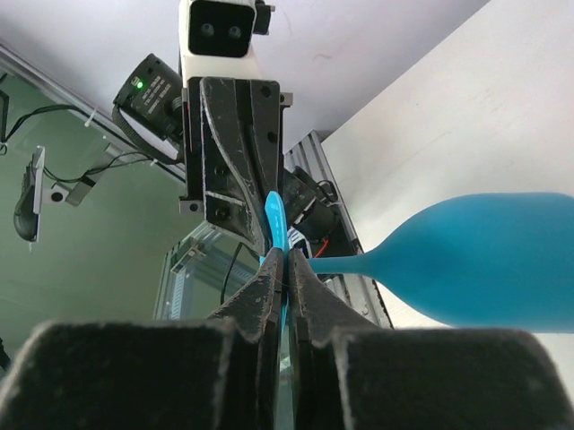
Pick the farther one: point (248, 53) or point (109, 39). Use a full sentence.
Answer:
Of point (248, 53) and point (109, 39), the more remote from the camera is point (109, 39).
How far is point (219, 215) from where the picture was taken? (Unit: mm) Use a full sentence.
Answer:
Along the camera's viewing axis, point (219, 215) is 238 mm out.
What distance separates point (350, 318) from point (424, 27)? (Unit: mm) Use a full sentence.
Answer:
From point (350, 318) to point (424, 27) it is 777 mm.
Between point (431, 55) and point (350, 318), which is at greater depth? Use a full sentence.
Answer:
Of point (431, 55) and point (350, 318), the camera is farther from point (431, 55).
How far is point (394, 66) from where the picture was taken? (Unit: mm) Use a full sentence.
Answer:
The depth of point (394, 66) is 739 mm.
Are the camera and point (424, 27) separated by more than 480 mm?
Answer:
Yes
